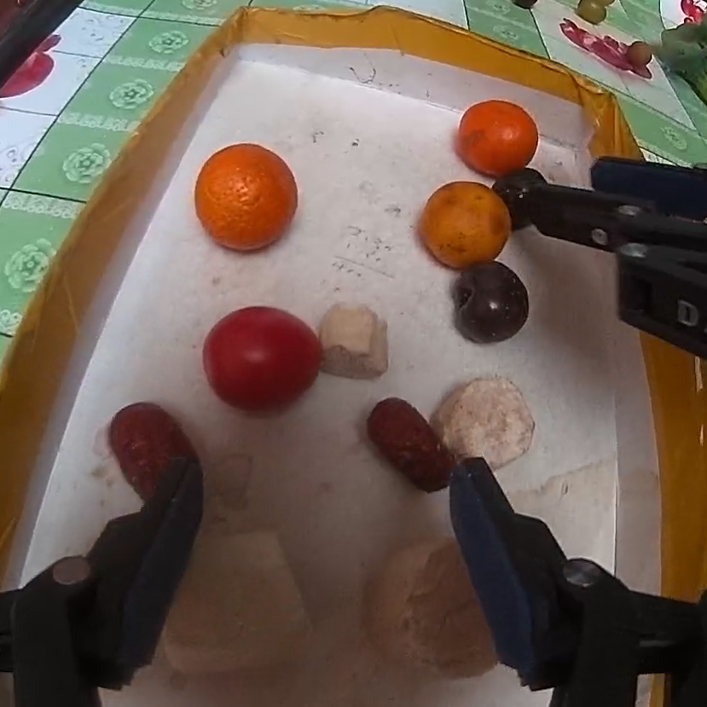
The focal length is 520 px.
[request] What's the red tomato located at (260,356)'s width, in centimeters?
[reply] 3.3 cm
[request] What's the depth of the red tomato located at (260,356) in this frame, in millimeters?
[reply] 134 mm
